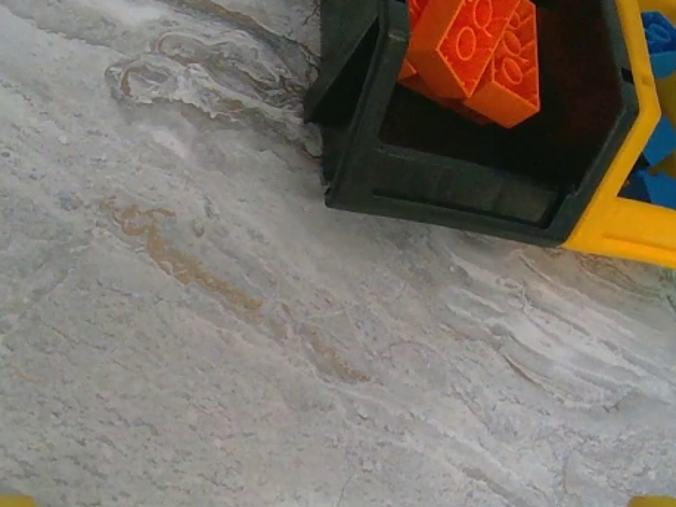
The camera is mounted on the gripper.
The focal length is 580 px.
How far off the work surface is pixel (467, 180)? 4.1 centimeters
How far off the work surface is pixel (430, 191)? 3.5 centimeters
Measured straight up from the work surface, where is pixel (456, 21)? 5.6 centimeters
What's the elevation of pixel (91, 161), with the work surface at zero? 0.0 centimeters
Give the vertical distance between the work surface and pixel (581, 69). 6.3 centimeters
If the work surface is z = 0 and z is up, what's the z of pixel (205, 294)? 0.0 centimeters
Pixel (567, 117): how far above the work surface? 5.1 centimeters
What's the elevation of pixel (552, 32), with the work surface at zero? 5.1 centimeters
